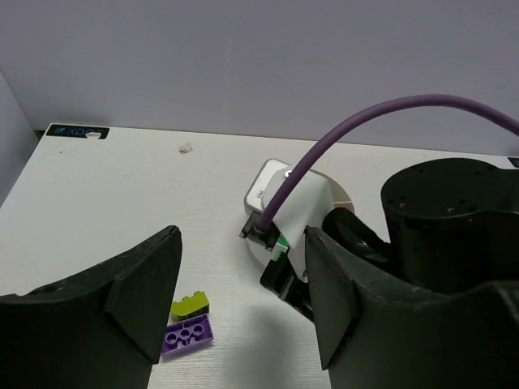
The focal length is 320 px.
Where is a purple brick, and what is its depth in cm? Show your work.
Location: (190, 334)
Edges: (180, 322), (188, 349)
Size in pixels = sqrt((188 - 180)**2 + (349 - 322)**2) = 28 px
Actual size ~ 3.3 cm
Depth = focal length * actual size / size in pixels = 320 * 3.3 / 28 = 37.7 cm
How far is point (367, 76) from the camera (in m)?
0.562
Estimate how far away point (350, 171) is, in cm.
62.7
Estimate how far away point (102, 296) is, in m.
0.074
